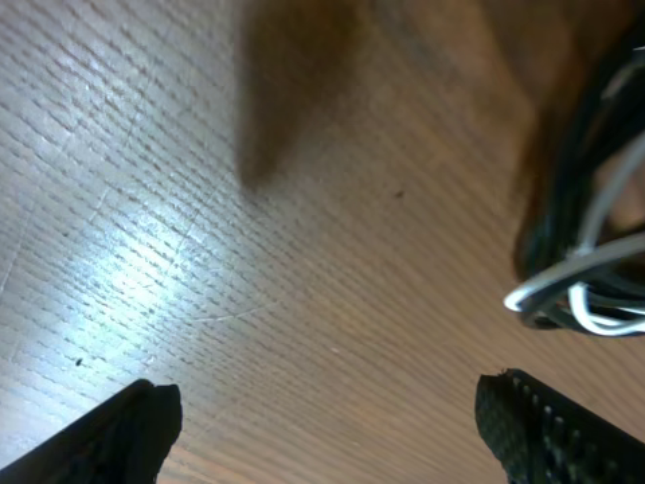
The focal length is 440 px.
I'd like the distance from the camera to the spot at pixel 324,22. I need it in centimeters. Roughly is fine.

Roughly 10 cm.

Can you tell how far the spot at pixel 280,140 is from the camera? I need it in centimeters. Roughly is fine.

Around 11 cm.

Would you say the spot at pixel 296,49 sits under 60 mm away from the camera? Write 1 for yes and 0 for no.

0

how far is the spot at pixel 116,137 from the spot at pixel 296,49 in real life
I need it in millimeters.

Looks like 50 mm.

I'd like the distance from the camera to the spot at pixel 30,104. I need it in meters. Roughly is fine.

Around 0.10 m.

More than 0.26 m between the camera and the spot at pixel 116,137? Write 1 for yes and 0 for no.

0

